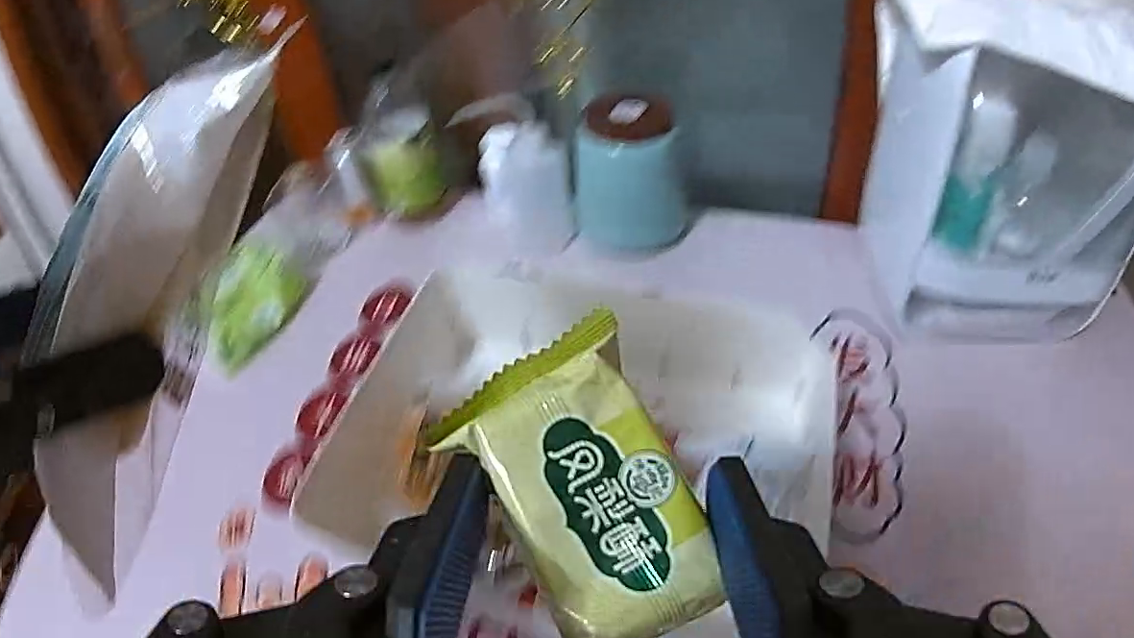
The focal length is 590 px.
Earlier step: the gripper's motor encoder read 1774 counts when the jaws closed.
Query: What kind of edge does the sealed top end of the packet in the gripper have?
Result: A zigzag, serrated edge
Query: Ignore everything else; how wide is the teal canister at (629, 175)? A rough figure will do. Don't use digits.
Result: Four inches.
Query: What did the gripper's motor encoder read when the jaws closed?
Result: The encoder read 1774 counts when the jaws closed.
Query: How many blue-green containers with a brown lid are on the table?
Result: One
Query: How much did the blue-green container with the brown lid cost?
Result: Can't tell from the photo
